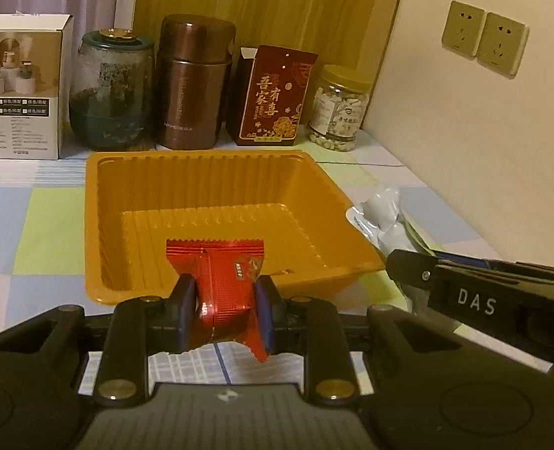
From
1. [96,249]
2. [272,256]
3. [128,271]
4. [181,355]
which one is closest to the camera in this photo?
[96,249]

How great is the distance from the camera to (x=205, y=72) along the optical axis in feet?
1.60

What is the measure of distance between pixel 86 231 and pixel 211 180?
0.19 meters

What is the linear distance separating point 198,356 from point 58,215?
0.736 feet

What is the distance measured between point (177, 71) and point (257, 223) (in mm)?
244

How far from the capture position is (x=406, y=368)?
0.228 ft

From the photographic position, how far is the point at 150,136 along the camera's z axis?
54.6 centimetres

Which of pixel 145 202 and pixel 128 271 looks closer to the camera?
pixel 128 271

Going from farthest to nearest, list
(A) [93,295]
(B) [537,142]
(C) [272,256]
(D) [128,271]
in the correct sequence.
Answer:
1. (B) [537,142]
2. (C) [272,256]
3. (D) [128,271]
4. (A) [93,295]

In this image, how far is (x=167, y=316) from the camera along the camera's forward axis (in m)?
0.10

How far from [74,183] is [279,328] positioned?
1.337ft

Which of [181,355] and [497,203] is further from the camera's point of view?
[497,203]

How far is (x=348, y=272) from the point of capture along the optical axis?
31.6 centimetres

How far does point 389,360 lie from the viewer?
0.259 ft

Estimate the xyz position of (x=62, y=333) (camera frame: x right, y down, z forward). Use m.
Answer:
(-0.049, 0.027, 0.075)

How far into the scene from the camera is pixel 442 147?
2.046 ft

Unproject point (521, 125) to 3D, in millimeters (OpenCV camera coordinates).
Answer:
(384, -140, 472)

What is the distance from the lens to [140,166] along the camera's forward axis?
1.276 feet

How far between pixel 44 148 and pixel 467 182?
660mm

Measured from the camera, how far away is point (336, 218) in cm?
41.2

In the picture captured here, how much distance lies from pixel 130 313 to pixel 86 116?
450mm

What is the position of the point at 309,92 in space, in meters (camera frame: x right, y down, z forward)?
(0.067, -0.252, 0.685)

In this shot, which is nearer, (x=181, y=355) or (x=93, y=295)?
(x=93, y=295)
